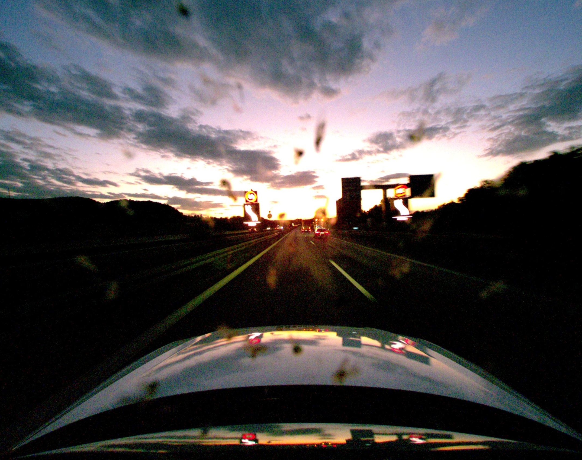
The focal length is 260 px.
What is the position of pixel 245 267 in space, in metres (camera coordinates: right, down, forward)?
(-1.82, 1.46, 10.49)

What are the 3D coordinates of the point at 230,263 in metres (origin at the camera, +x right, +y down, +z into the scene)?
(-2.45, 1.34, 10.68)

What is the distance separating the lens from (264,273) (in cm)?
899

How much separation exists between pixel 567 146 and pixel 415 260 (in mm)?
42087

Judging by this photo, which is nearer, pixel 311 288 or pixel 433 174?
pixel 311 288

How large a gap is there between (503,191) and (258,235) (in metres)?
47.5

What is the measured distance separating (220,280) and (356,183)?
34572mm

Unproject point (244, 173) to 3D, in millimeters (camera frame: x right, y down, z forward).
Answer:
(-4957, -5866, 27513)

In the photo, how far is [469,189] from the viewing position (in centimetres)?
7029

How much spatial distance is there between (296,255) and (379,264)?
198 inches

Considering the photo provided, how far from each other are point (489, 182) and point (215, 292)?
242ft

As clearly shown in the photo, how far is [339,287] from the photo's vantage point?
6.63 meters

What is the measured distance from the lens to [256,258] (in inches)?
529

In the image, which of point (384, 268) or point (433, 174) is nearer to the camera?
point (384, 268)

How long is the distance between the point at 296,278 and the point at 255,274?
1554mm

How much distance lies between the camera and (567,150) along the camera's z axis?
35.5 metres

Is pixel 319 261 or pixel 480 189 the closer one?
pixel 319 261

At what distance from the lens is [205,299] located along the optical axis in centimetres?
577

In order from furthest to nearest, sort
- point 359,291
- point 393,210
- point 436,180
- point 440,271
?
point 436,180
point 393,210
point 440,271
point 359,291

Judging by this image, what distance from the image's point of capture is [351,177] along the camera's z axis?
39.2 metres

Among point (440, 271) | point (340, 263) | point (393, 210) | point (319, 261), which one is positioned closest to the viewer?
point (440, 271)

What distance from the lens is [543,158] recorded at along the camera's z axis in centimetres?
4158

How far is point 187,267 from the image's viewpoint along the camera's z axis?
7194 millimetres
